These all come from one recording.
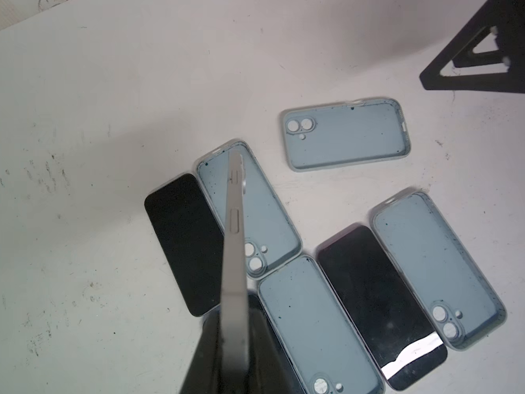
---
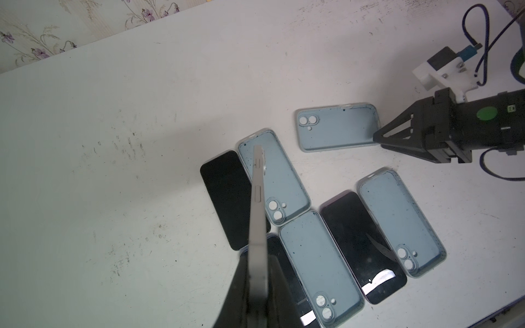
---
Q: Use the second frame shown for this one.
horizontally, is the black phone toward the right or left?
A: Right.
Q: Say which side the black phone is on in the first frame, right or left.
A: Right.
